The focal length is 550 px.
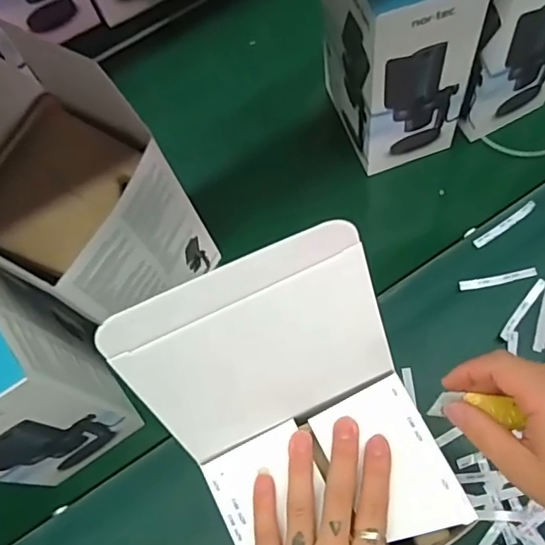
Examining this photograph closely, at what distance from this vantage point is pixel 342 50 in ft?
2.040

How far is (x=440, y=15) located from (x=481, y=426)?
381 mm

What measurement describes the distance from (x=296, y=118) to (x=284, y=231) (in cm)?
16.4

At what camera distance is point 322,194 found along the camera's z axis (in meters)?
0.871

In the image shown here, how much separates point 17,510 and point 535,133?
99.4cm

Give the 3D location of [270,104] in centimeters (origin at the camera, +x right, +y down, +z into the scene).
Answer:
(0.5, -23.4, 84.8)

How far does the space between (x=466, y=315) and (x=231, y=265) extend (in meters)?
0.404

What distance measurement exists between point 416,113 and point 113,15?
0.455 m

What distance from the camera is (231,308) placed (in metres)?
0.301

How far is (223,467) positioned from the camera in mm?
357

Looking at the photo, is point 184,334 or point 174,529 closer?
point 184,334

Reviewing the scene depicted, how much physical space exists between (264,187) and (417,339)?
372mm

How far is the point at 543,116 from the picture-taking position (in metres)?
0.900

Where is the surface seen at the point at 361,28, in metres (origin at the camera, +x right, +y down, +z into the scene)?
(0.087, -0.219, 0.540)

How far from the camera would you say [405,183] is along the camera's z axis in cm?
79.6

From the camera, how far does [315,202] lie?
0.872m

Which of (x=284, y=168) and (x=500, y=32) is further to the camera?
(x=284, y=168)

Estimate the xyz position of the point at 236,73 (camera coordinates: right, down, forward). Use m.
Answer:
(-0.042, -0.269, 0.835)

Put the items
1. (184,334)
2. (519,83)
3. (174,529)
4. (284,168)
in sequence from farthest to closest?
1. (284,168)
2. (519,83)
3. (174,529)
4. (184,334)

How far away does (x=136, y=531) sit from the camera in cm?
56.5

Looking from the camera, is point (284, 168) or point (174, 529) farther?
point (284, 168)

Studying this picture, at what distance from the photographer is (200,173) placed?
33.40 inches

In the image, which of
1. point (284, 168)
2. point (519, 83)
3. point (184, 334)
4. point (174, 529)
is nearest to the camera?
point (184, 334)
